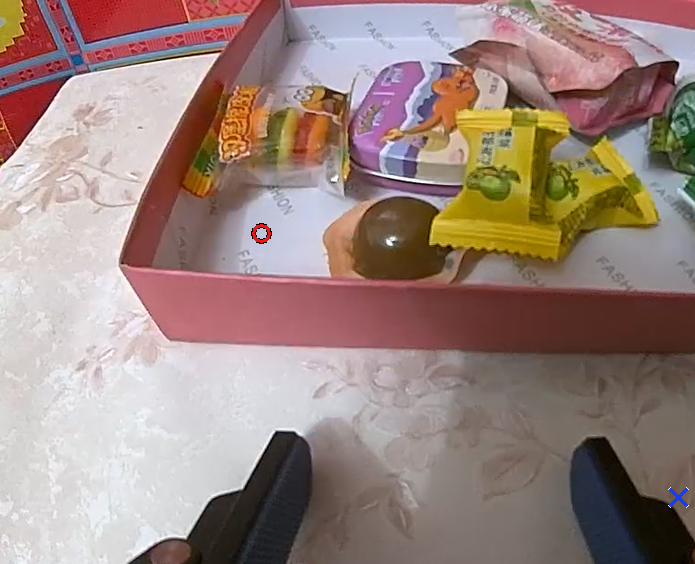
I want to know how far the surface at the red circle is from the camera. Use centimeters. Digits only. 17.2
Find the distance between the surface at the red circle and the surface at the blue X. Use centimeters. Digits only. 13.9
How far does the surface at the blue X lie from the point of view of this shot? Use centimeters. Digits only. 10.7
